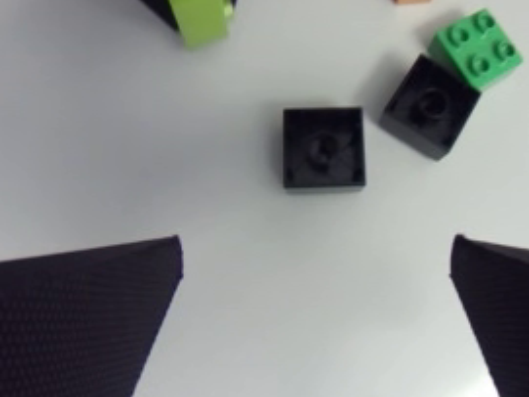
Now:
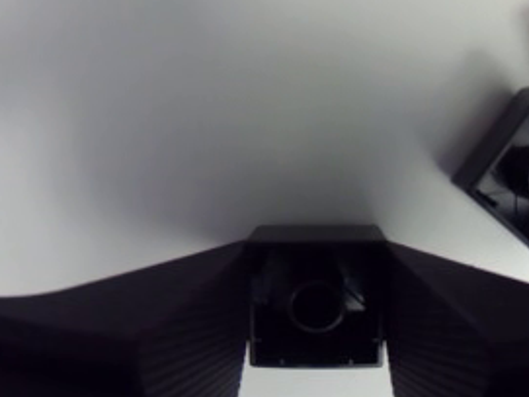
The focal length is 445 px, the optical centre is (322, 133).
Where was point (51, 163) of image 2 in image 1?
[122, 126]
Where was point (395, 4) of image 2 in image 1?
[340, 30]
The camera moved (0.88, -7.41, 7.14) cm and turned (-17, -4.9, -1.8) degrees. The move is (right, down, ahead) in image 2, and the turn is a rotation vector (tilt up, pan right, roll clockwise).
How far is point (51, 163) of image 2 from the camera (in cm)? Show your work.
In image 1: (122, 126)
Lens distortion: too large to triangulate
Depth by eye ~ 12.3 cm
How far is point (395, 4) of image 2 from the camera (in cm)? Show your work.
In image 1: (340, 30)
Lens distortion: small
Corrected for the turn = (340, 30) rotated by (17, 4.9, 1.8) degrees = (389, -124)
Parallax in y = -124 - 4 = -128 px
Pixels from centre = -124 - 133 = -257 px
Depth = (focal length * move down - pixels from centre * move ahead) / parallax = (445 * (-7.41) - (-257) * 7.14) / (-128) = (-3297.45 - (-1834.98)) / (-128) = -1462.47 / (-128) = 11.4 cm
